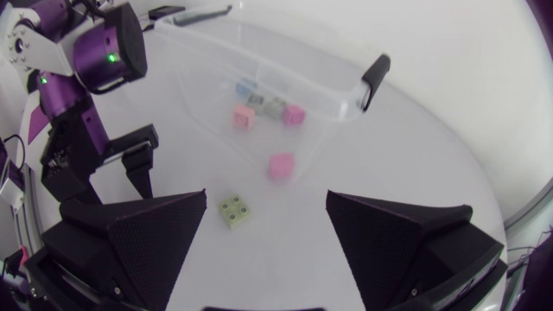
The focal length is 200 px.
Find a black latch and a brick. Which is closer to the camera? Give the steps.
Black latch: at (375, 71), depth ≈ 14.6 cm
Brick: at (233, 210), depth ≈ 22.4 cm
Compare the depths: 14.6 < 22.4
Answer: black latch
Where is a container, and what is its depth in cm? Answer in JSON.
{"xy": [258, 64], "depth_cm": 13.6}
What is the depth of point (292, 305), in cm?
17.2
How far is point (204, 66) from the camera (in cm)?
20.3
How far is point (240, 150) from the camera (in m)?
0.303
